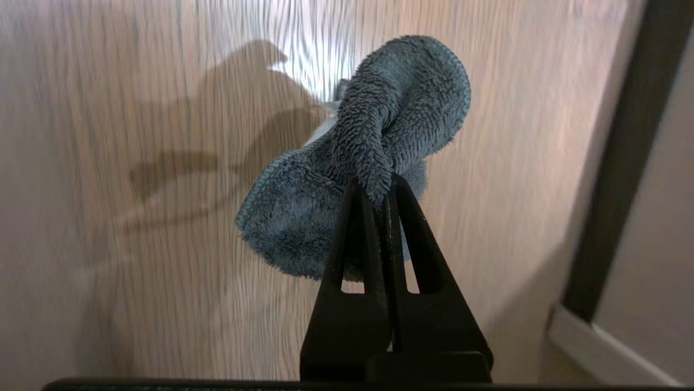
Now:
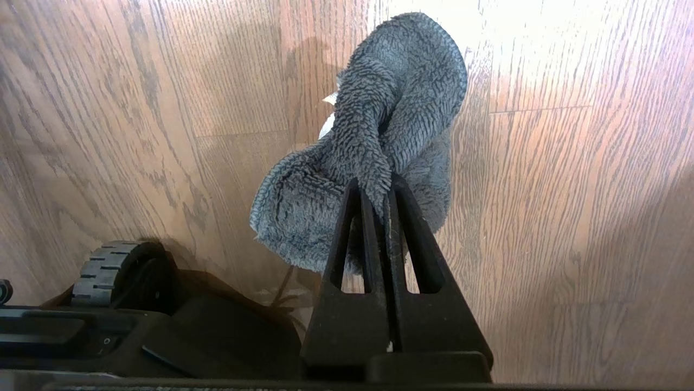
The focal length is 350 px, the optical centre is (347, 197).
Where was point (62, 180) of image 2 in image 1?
out of view
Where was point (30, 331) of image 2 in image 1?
out of view
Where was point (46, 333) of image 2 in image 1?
out of view
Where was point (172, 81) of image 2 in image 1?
out of view
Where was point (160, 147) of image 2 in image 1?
out of view
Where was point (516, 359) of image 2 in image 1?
out of view
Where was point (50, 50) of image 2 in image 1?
out of view
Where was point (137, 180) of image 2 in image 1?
out of view
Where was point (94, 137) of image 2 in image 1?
out of view
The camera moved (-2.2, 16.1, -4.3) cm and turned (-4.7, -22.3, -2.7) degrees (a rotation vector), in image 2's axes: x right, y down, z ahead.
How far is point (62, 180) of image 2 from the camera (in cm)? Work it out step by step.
Match in image 1: out of view, so can't triangulate
Depth ≈ 48.2 cm
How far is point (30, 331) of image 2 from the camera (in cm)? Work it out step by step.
Match in image 1: out of view, so can't triangulate
Depth ≈ 33.4 cm
